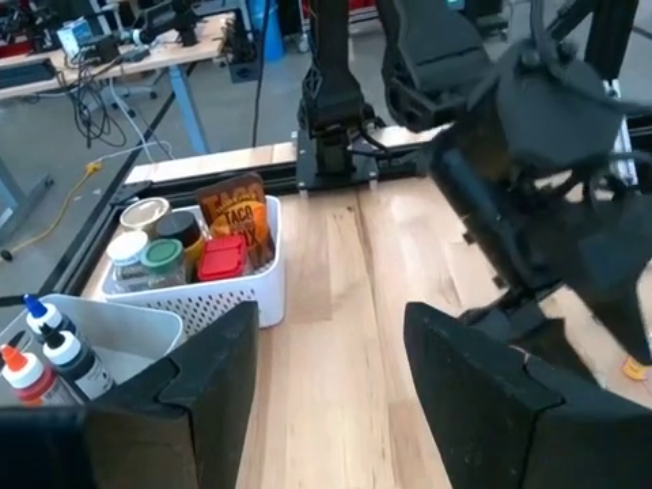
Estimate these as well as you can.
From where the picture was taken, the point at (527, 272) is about 0.310 m away.
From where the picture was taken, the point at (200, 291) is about 0.434 m away.
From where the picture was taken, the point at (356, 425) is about 0.387 m away.
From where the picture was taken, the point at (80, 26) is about 1.948 m away.
